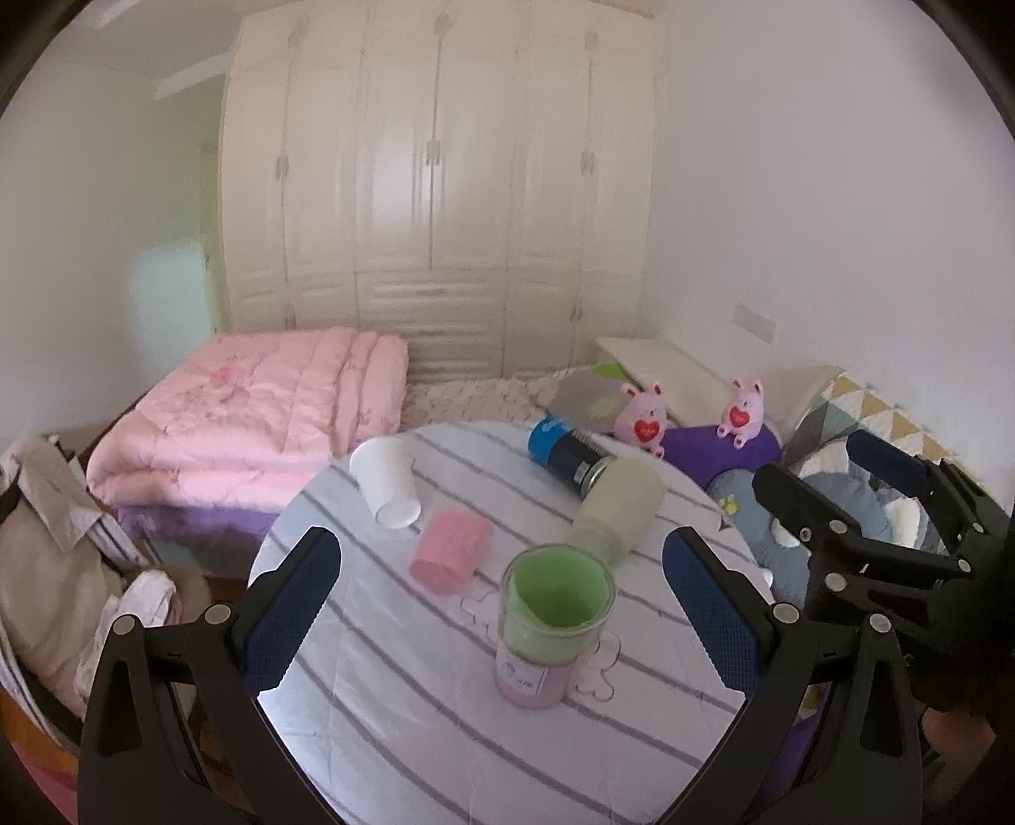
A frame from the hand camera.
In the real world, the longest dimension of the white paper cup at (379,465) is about 10.3 cm.
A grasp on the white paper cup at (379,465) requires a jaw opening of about 5.8 cm.
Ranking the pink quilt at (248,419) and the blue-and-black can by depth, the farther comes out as the pink quilt.
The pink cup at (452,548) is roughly 5.9 cm across.
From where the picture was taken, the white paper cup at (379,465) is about 40.5 cm away.
